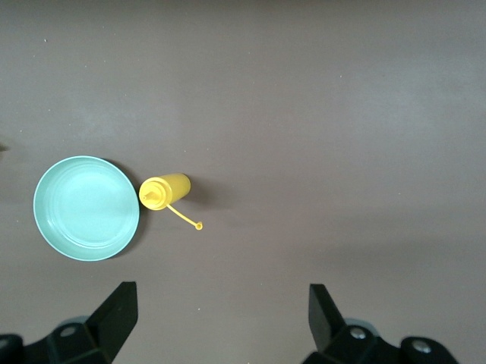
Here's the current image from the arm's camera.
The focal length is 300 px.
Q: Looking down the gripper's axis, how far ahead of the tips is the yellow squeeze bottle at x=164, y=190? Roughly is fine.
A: 25 cm.
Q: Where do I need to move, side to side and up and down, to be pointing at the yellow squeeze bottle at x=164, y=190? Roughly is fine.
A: 10 cm to the left, 2 cm up.
